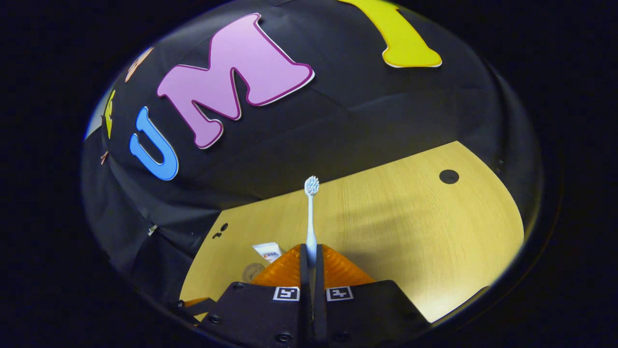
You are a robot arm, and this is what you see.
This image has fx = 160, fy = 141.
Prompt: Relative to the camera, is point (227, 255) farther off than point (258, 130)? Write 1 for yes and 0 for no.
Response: 1

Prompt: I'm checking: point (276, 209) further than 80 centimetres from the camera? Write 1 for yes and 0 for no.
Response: 0

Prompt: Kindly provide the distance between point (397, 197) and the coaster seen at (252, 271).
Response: 43.7 centimetres.

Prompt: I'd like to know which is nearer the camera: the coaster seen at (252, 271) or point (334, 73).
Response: Point (334, 73).

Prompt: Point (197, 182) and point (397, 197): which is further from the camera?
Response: Point (197, 182).

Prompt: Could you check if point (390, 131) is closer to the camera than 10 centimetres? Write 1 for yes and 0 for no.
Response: 0

